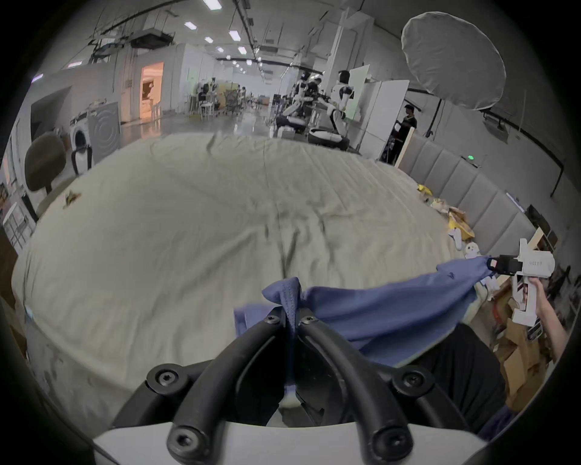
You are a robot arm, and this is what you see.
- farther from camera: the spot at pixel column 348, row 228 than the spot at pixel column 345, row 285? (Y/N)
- Y
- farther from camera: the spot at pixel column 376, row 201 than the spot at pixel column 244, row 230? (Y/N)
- Y
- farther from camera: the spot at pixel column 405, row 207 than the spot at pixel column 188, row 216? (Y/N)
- Y
